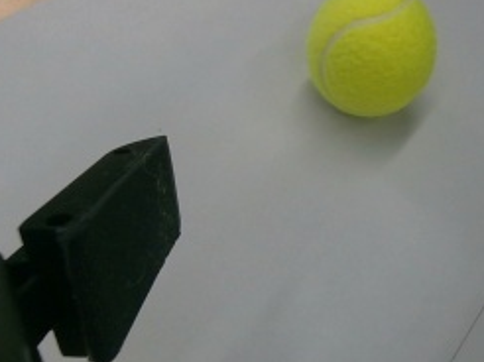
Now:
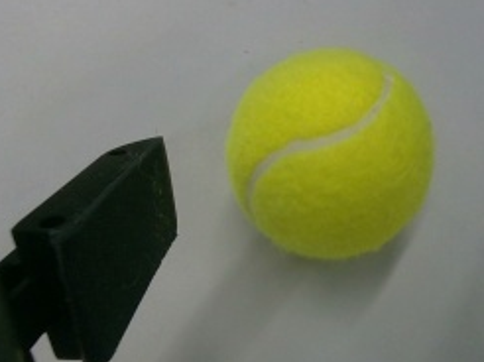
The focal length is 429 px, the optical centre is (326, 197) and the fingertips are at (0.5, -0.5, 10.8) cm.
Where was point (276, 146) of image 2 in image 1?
[344, 24]
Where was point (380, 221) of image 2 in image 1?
[402, 75]
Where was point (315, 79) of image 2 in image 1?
out of view
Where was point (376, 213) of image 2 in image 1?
[400, 67]
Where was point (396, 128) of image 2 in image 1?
[413, 18]
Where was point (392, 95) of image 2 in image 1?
[411, 2]
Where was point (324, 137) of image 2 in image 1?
[372, 18]
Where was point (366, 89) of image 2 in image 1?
out of view
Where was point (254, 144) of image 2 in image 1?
[330, 25]
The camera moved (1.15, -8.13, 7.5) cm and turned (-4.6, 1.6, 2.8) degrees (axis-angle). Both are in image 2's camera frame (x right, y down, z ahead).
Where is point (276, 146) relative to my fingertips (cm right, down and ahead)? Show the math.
In image 1: (344, 24)
Lens distortion: small
Corrected for the turn = (344, 24) rotated by (4.6, -1.6, -2.8) degrees = (323, -18)
Disparity in y = -18 - 146 = -164 px
Pixels from centre = -18 - 197 = -215 px
Depth = (focal length * move down - pixels from centre * move ahead) / disparity = (429 * (-8.13) - (-215) * 7.5) / (-164) = (-3487.77 - (-1612.5)) / (-164) = -1875.27 / (-164) = 11.4 cm
Right of the camera = (x - centre x) * depth / focal length = (276 - 326) * 11.4 / 429 = -1.3 cm
Down from the camera = (y - centre y) * depth / focal length = (146 - 197) * 11.4 / 429 = -1.4 cm
Offset = (right, down, depth) - fingertips = (-1.3, -1.4, 11.4) - (0.5, -0.5, 10.8) = (-1.8, -0.9, 0.6) cm
Between the fingers? maybe
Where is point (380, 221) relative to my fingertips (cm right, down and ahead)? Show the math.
In image 1: (402, 75)
Lens distortion: small
Corrected for the turn = (402, 75) rotated by (4.6, -1.6, -2.8) degrees = (385, 34)
Disparity in y = 34 - 221 = -187 px
Pixels from centre = 34 - 197 = -163 px
Depth = (focal length * move down - pixels from centre * move ahead) / disparity = (429 * (-8.13) - (-163) * 7.5) / (-187) = (-3487.77 - (-1222.5)) / (-187) = -2265.27 / (-187) = 12.1 cm
Right of the camera = (x - centre x) * depth / focal length = (380 - 326) * 12.1 / 429 = 1.5 cm
Down from the camera = (y - centre y) * depth / focal length = (221 - 197) * 12.1 / 429 = 0.7 cm
Offset = (right, down, depth) - fingertips = (1.5, 0.7, 12.1) - (0.5, -0.5, 10.8) = (1.0, 1.2, 1.3) cm
Between the fingers? maybe
